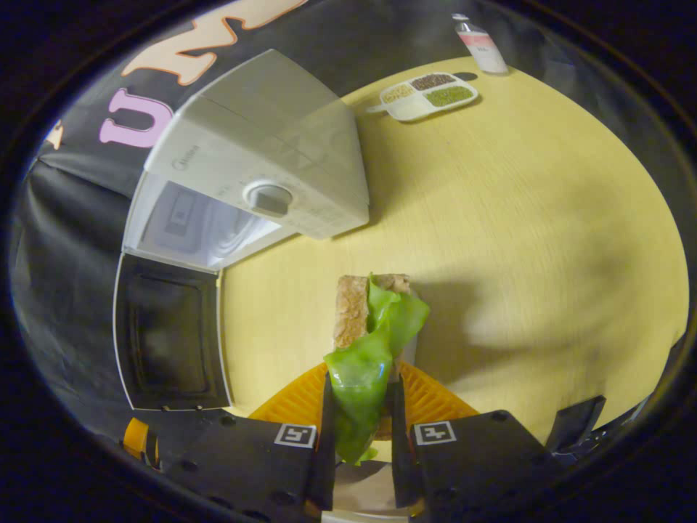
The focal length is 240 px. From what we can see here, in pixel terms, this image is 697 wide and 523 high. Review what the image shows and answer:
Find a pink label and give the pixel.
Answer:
(483, 52)

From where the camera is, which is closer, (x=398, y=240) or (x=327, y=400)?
(x=327, y=400)

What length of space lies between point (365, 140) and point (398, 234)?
198 millimetres

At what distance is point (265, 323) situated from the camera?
0.353 meters

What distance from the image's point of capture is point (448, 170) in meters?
0.234

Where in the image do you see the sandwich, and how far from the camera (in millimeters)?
[369,327], 111 millimeters

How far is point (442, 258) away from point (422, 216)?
5.9cm

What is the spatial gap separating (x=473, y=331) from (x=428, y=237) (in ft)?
0.385

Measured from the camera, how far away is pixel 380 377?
92 mm

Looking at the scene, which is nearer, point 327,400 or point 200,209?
point 327,400

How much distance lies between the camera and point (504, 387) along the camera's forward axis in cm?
14.7

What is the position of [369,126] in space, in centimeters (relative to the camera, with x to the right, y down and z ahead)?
(3.2, -25.4, 32.5)

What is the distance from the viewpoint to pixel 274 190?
0.187m

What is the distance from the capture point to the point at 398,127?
29.1 cm

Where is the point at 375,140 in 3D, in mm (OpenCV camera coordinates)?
(39, -210, 310)

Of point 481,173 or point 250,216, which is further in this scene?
point 250,216

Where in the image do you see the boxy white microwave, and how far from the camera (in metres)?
(271, 174), 0.171 metres

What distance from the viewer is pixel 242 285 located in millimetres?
420

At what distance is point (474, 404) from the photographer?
15.7cm

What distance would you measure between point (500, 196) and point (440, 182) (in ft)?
0.237
